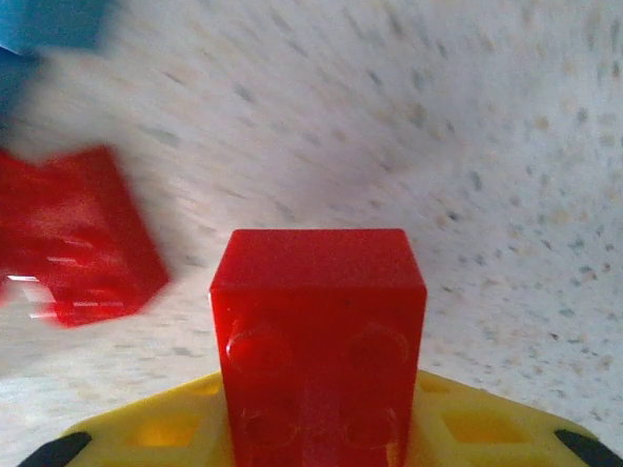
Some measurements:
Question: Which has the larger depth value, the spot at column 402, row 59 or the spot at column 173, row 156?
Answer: The spot at column 173, row 156 is deeper.

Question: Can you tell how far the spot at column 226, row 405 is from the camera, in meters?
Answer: About 0.071 m.

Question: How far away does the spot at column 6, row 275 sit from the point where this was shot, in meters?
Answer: Depth: 0.117 m.

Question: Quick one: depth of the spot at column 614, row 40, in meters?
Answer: About 0.088 m from the camera.

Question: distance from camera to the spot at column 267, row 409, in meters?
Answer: 0.069 m from the camera.

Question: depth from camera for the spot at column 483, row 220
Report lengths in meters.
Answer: Approximately 0.108 m.

